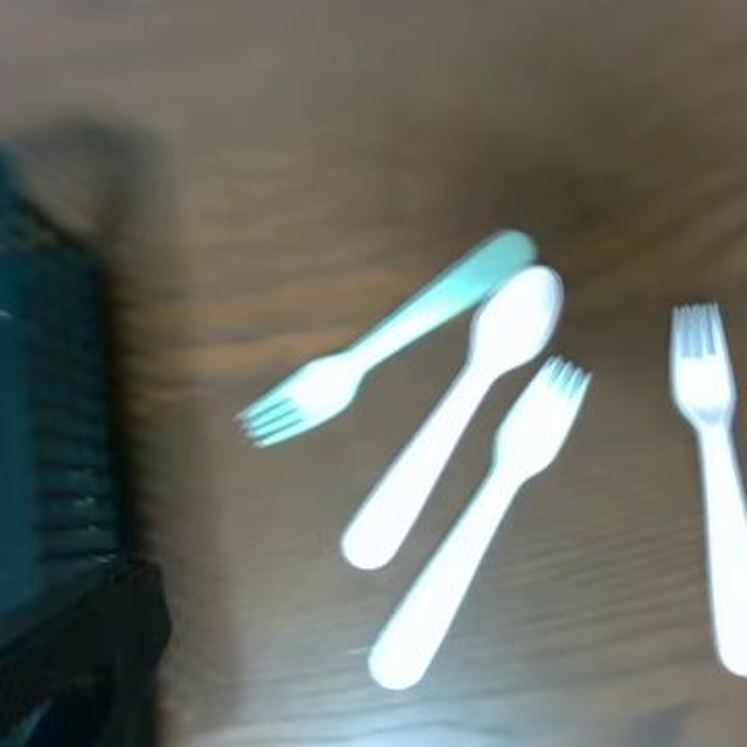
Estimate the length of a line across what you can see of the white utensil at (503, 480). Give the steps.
Physical size ≈ 16.6 cm
Endpoints: (382, 683), (572, 366)
Size in the image = √((572 − 382)² + (683 − 366)²) = 370 px
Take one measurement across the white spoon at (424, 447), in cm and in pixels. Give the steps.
Physical size ≈ 16.8 cm
Endpoints: (344, 559), (553, 270)
Size in the image = √((553 − 344)² + (559 − 270)²) = 357 px
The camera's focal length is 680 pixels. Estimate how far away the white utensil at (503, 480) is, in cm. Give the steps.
Depth = focal length × physical size ÷ size in the image = 680 × 16.6 ÷ 370 = 30.5 cm
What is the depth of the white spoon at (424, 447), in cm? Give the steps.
Depth = focal length × physical size ÷ size in the image = 680 × 16.8 ÷ 357 = 32.0 cm
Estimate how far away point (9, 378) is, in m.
0.332
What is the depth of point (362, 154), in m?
0.349
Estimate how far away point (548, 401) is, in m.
0.316
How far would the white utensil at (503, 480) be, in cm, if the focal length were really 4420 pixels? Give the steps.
Depth = focal length × physical size ÷ size in the image = 4420 × 16.6 ÷ 370 = 198.3 cm
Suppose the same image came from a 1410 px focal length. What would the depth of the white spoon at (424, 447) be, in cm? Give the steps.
Depth = focal length × physical size ÷ size in the image = 1410 × 16.8 ÷ 357 = 66.4 cm
